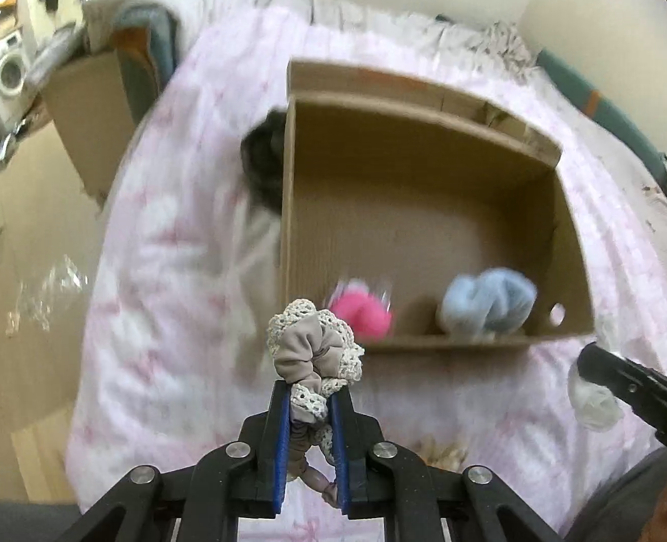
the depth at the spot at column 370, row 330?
Roughly 9.0 inches.

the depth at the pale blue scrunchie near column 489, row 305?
Roughly 7.8 inches.

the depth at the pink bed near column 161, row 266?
Roughly 10.2 inches.

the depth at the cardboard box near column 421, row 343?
Roughly 6.9 inches.

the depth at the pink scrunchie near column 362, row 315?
Roughly 9.2 inches.

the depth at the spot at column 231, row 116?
Roughly 15.4 inches.

